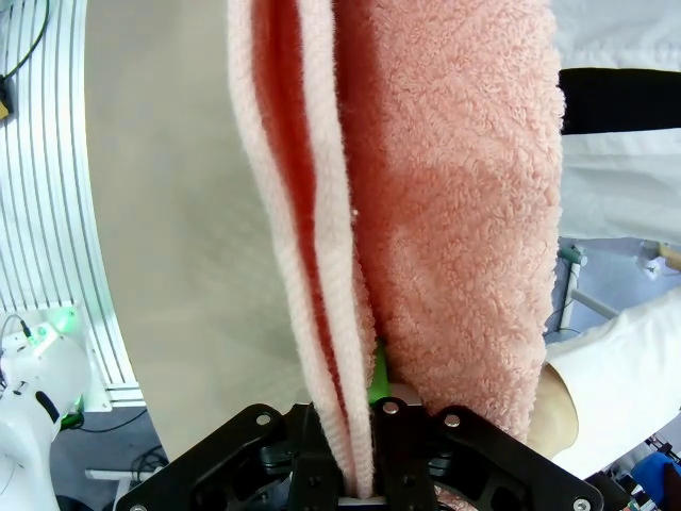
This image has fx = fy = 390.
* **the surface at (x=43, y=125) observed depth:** 48.4 cm.
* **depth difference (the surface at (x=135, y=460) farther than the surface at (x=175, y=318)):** 104.8 cm.
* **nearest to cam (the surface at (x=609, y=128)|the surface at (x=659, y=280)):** The surface at (x=609, y=128).
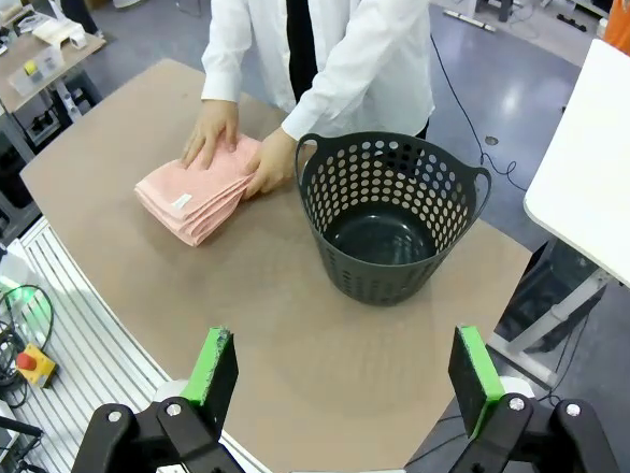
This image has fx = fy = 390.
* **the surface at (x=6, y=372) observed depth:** 71.7 cm.
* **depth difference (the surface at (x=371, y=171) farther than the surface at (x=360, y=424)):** 10.2 cm.
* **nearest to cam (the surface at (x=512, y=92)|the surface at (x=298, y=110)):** The surface at (x=298, y=110).
